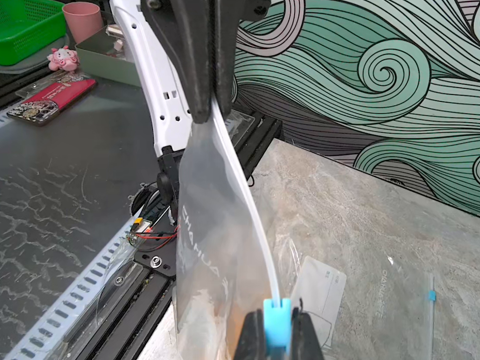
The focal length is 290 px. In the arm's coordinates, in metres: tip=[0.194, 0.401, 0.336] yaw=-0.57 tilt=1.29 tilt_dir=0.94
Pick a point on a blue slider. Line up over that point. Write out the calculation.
Blue slider: at (276, 324)
Where the gripper would land: (285, 329)
Gap right in the picture ≈ -0.004 m
Gap up in the picture ≈ 0.000 m
Picture right, in the arm's axes = (cos(yaw), sin(yaw)) = (cos(-0.57), sin(-0.57)) = (0.842, -0.540)
Picture up, in the arm's axes = (-sin(yaw), cos(yaw)) = (0.540, 0.842)
Move = gap right · picture right + gap up · picture up = -0.004 · (0.842, -0.540) + 0.000 · (0.540, 0.842) = (-0.003, 0.002) m
Target = tip + move = (0.194, 0.401) + (-0.003, 0.002) = (0.191, 0.403) m
Length of the move = √((-0.003)² + 0.002²) = 0.004 m
Already lined up (within 0.02 m)? 0.004 < 0.02, so yes
